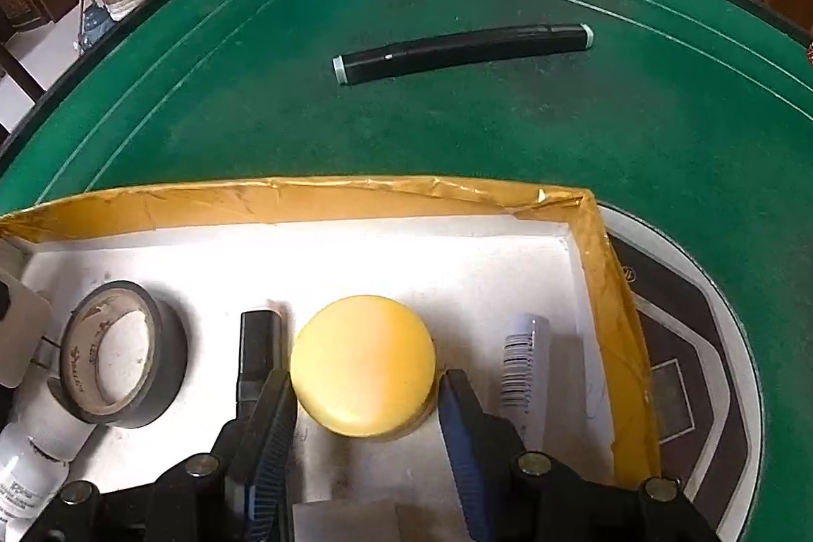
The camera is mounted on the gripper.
<question>At which pixel can you see a black marker, and how far away, in millimetres?</question>
<answer>(257, 350), 139 mm</answer>
<question>Point to a white tube, then give the depth in millimetres.</question>
<answer>(525, 375), 125 mm</answer>
<question>Give the pixel coordinates of the yellow round tin.</question>
<answer>(363, 364)</answer>
<question>At which pixel can you see a yellow-taped box, and how far away, in millimetres?</question>
<answer>(257, 198), 144 mm</answer>
